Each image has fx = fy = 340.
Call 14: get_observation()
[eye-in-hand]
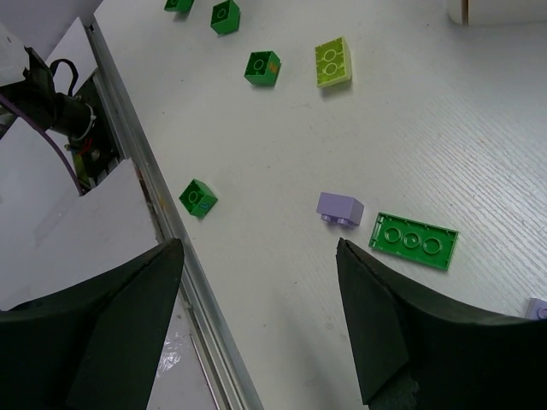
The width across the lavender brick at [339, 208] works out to 2.4 centimetres.
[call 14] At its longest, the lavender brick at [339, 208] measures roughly 4.2 centimetres.
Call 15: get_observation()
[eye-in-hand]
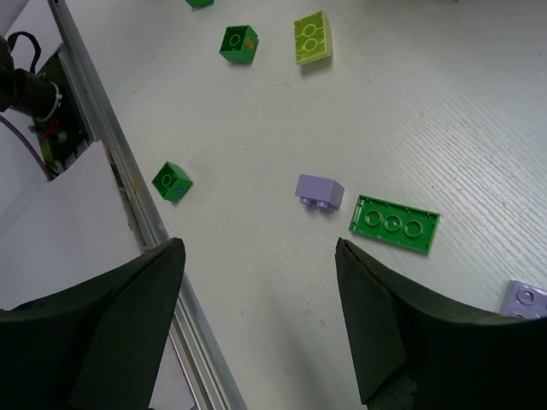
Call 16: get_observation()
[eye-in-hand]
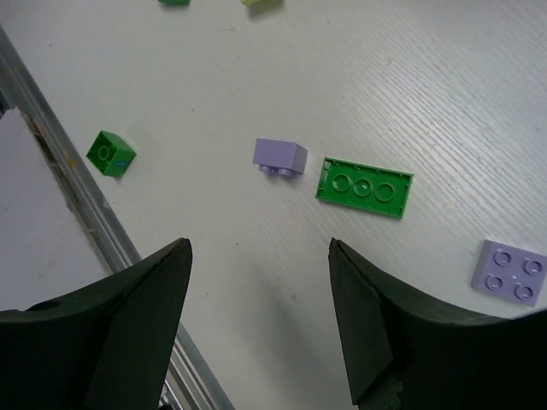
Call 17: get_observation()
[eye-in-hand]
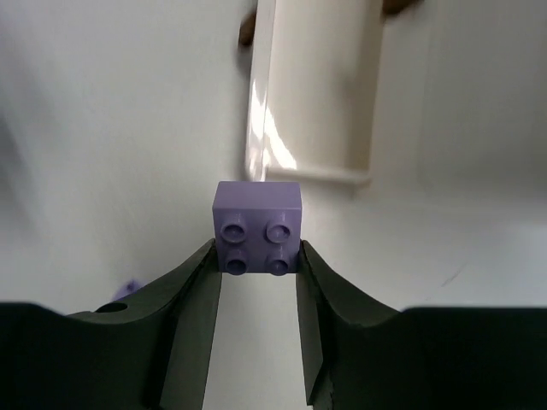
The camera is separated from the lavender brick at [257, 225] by 12.0 centimetres.
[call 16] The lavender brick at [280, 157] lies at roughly 24.3 centimetres from the camera.
